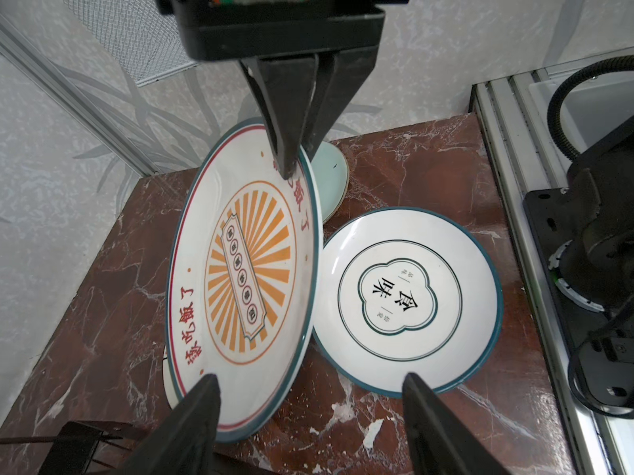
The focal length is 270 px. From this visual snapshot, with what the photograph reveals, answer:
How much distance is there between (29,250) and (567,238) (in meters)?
0.797

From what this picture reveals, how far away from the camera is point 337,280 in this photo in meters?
0.335

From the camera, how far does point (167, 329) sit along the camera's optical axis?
0.766ft

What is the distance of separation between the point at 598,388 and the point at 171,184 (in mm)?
689

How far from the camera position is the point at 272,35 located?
83 mm

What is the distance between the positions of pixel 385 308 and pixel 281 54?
26.9 cm

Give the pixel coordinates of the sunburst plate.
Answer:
[245, 267]

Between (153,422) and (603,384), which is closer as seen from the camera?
(603,384)

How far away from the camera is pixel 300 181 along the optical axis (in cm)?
15.0

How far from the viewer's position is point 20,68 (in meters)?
0.460

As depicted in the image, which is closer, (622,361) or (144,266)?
(622,361)

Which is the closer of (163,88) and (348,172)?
(348,172)

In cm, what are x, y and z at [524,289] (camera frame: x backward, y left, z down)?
(-27.8, -21.2, 5.0)

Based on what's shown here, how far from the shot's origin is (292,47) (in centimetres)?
8.7

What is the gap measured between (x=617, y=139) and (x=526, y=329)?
0.548 ft

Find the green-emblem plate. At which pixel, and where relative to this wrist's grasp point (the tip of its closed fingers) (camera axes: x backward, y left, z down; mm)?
(407, 300), offset (-206, -103, 16)

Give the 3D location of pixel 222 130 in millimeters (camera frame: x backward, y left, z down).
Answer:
(-568, 205, -216)

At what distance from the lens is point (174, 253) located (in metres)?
0.256

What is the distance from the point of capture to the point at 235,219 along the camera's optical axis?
218 millimetres
